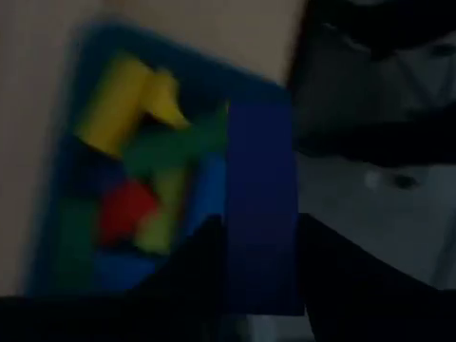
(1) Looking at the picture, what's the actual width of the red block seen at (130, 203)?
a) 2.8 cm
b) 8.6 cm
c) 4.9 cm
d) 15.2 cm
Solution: a)
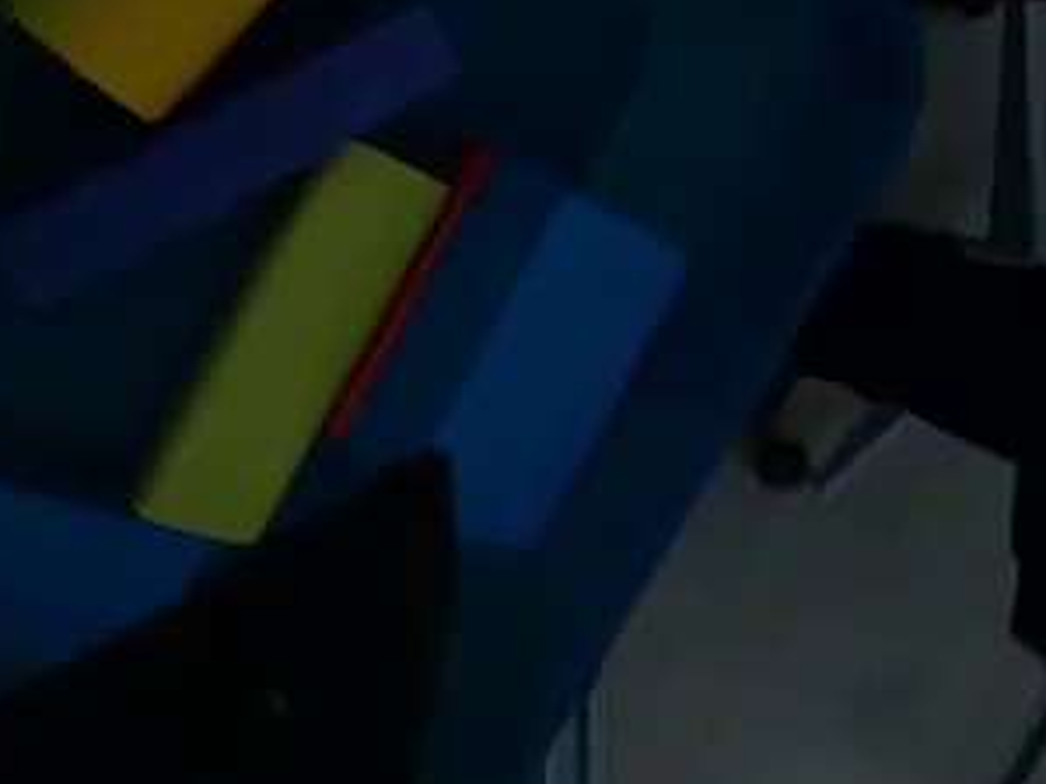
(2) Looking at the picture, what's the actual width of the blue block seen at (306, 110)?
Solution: 1.4 cm
